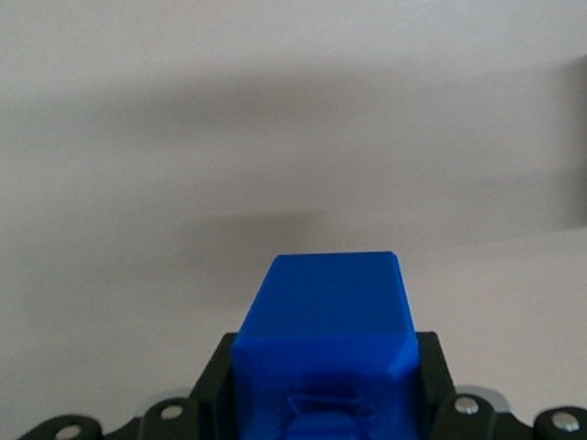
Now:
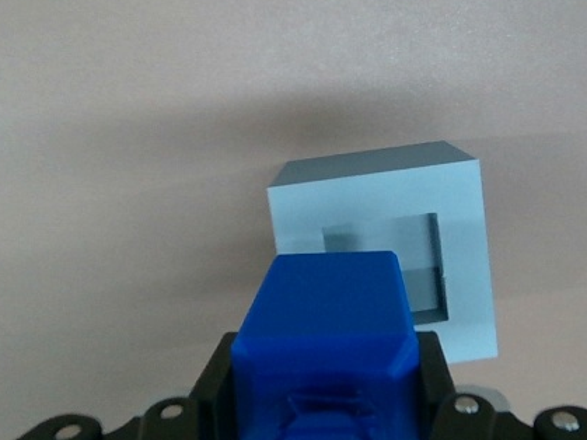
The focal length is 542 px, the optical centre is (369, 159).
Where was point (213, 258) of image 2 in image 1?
[497, 157]
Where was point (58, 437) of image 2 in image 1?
on the gripper
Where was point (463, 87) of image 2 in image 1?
out of view
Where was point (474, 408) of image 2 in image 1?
on the gripper
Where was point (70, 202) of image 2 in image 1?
[358, 99]
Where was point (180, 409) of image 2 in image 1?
on the gripper
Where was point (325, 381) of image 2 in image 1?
moved
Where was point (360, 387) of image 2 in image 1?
moved
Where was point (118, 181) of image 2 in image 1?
[408, 77]
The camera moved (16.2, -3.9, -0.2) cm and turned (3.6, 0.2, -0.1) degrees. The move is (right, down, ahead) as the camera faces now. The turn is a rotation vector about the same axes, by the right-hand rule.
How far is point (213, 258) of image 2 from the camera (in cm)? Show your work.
Same point in image 1: (497, 157)
Lens distortion: small
With the camera's turn undone = (497, 157) rotated by (-3.6, -0.2, 0.1) degrees = (495, 191)
Parallax in x = 495 - 213 = 282 px
Pixels from centre = 495 - 369 = 126 px
Depth = (focal length × move right - pixels from centre × move ahead) / parallax = (542 × 16.2 - 126 × (-0.2)) / 282 = (8780.4 - (-25.2)) / 282 = 8805.6 / 282 = 31.2 cm
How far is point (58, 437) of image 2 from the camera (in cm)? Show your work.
Same point in image 1: it moves with the camera, so can't triangulate
Estimated depth ≈ 9.8 cm
